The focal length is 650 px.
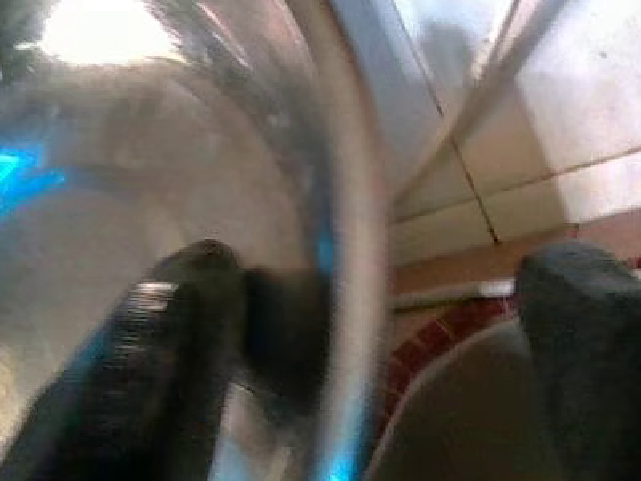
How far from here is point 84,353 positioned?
0.229ft

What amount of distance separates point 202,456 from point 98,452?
1.6 cm

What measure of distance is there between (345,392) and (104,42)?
0.345 feet

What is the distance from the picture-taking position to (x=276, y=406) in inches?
4.18

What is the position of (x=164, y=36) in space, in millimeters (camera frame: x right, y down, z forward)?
(-33, -43, 134)

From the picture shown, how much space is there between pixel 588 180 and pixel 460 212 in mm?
88

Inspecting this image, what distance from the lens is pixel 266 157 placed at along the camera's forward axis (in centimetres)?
11.8

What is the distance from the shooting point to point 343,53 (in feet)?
0.291

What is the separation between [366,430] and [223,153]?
2.88 inches

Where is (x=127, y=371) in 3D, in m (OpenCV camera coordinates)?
(-0.020, 0.013, 0.066)

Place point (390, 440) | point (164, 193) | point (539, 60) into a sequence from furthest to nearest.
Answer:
point (539, 60), point (390, 440), point (164, 193)

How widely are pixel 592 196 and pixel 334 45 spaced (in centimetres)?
36.0

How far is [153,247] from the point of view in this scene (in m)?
0.135

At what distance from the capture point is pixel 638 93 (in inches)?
14.47

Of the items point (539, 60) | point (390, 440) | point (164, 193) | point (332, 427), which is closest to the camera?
point (332, 427)

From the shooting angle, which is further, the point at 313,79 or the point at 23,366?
the point at 23,366

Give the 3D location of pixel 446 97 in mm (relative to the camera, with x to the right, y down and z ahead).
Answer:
(82, -94, 418)

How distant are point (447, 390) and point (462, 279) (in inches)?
3.20

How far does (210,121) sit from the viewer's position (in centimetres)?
13.1

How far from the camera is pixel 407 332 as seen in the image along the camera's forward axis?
1.304 ft

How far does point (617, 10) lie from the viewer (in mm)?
352

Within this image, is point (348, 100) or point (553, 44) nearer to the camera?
point (348, 100)

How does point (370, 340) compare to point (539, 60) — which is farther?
point (539, 60)
